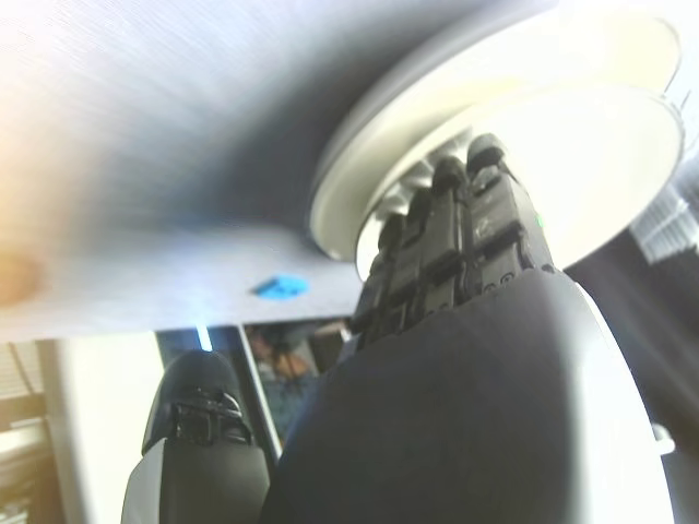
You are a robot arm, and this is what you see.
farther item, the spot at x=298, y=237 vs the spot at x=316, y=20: the spot at x=298, y=237
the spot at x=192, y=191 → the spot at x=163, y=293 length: 108 mm
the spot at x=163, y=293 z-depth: 236 mm
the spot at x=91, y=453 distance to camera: 422 mm
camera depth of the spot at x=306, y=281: 331 mm
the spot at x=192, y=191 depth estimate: 158 mm
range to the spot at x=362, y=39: 125 mm
